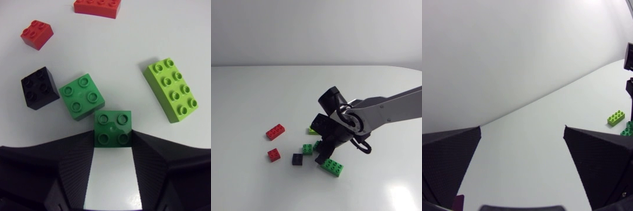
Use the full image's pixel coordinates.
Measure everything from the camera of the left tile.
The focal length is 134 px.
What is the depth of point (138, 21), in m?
0.17
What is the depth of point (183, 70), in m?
0.15
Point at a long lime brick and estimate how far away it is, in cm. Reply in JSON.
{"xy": [172, 88], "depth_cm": 12.3}
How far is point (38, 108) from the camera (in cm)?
12.2
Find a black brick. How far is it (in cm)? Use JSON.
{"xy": [40, 88], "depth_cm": 11.0}
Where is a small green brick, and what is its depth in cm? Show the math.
Pixel: (81, 95)
Endpoints: (66, 106), (97, 88)
Apparent span = √((97 - 66)² + (106 - 88)²) = 36 px
True span ≈ 3.2 cm
Depth = focal length × true span / apparent span = 134 × 3.2 / 36 = 11.9 cm
